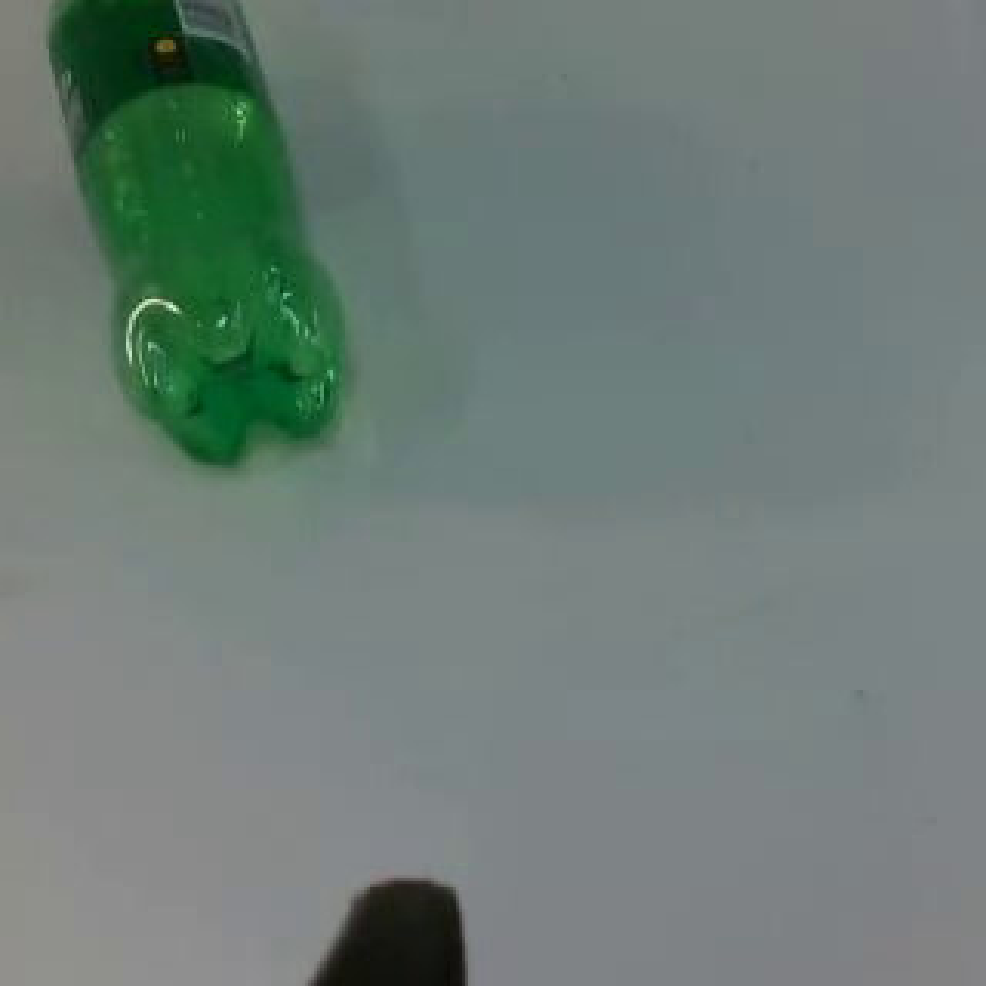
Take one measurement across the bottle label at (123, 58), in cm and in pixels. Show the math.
Real size: about 5.6 cm
Endpoints: (55, 80), (240, 21)
Apparent size = sqrt((240 - 55)^2 + (80 - 21)^2) = 194 px
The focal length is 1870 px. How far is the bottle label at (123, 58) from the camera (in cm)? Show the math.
Depth = focal length * real size / apparent size = 1870 * 5.6 / 194 = 54.0 cm
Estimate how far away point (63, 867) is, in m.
0.44
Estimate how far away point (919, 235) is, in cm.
56.4
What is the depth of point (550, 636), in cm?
47.6
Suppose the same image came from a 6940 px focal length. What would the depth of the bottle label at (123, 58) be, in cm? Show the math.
Depth = focal length * real size / apparent size = 6940 * 5.6 / 194 = 200.3 cm
